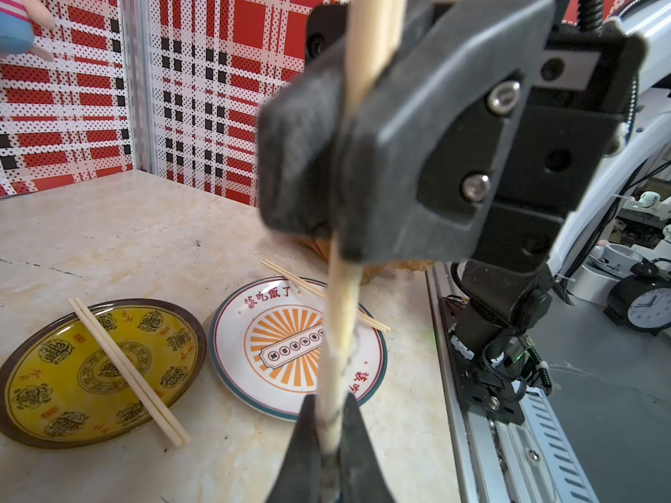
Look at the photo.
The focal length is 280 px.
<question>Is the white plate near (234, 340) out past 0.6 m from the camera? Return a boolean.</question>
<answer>False</answer>
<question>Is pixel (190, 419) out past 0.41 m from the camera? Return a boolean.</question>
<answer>False</answer>
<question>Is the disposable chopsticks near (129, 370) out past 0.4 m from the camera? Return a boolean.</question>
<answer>False</answer>
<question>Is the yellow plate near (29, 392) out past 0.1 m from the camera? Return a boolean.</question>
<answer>True</answer>
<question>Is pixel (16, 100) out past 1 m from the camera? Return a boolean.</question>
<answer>False</answer>
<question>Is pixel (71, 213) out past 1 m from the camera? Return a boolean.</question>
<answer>False</answer>
